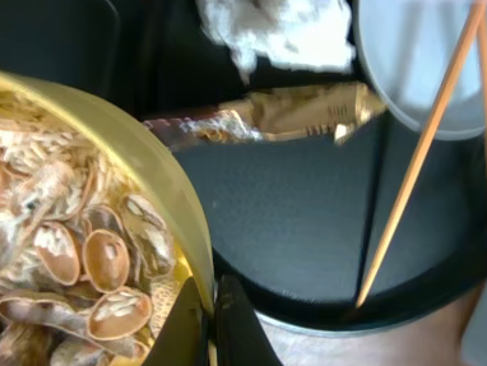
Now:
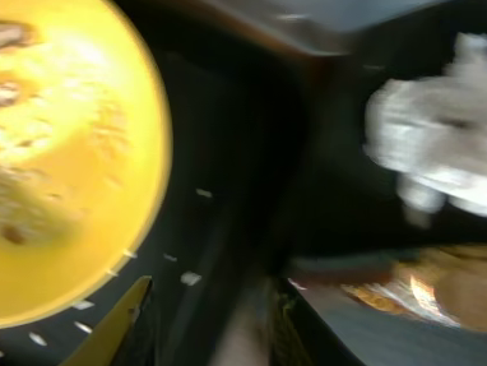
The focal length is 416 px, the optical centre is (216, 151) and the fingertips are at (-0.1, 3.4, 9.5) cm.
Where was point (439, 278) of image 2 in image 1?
[252, 109]
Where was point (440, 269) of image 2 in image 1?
[254, 104]
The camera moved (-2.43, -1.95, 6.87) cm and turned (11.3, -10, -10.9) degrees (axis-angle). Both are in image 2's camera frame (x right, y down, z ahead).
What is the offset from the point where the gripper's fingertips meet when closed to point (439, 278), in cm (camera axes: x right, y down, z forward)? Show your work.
Same point in image 1: (252, 109)
Lens distortion: small
Without the rotation = (252, 109) rotated by (-11.3, 10, 10.9) degrees = (327, 206)
Shift in x = 327 - 439 = -112 px
Pixels from centre = 327 - 216 = 111 px
Depth = (focal length * move right - pixels from centre * move ahead) / shift = (416 * (-2.43) - 111 * 6.87) / (-112) = (-1010.88 - 762.57) / (-112) = -1773.45 / (-112) = 15.8 cm
Right of the camera = (x - centre x) * depth / focal length = (439 - 216) * 15.8 / 416 = 8.5 cm
Down from the camera = (y - centre y) * depth / focal length = (278 - 151) * 15.8 / 416 = 4.8 cm
From the fingertips = (right, down, depth) - fingertips = (8.5, 4.8, 15.8) - (-0.1, 3.4, 9.5) = (8.6, 1.4, 6.3) cm
Between the fingers? no
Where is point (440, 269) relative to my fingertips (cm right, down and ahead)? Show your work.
Same point in image 1: (254, 104)
Lens distortion: small
Without the rotation = (254, 104) rotated by (-11.3, 10, 10.9) degrees = (330, 201)
Shift in x = 330 - 440 = -110 px
Pixels from centre = 330 - 216 = 114 px
Depth = (focal length * move right - pixels from centre * move ahead) / shift = (416 * (-2.43) - 114 * 6.87) / (-110) = (-1010.88 - 783.18) / (-110) = -1794.06 / (-110) = 16.3 cm
Right of the camera = (x - centre x) * depth / focal length = (440 - 216) * 16.3 / 416 = 8.8 cm
Down from the camera = (y - centre y) * depth / focal length = (269 - 151) * 16.3 / 416 = 4.6 cm
From the fingertips = (right, down, depth) - fingertips = (8.8, 4.6, 16.3) - (-0.1, 3.4, 9.5) = (8.9, 1.2, 6.8) cm
Between the fingers? no
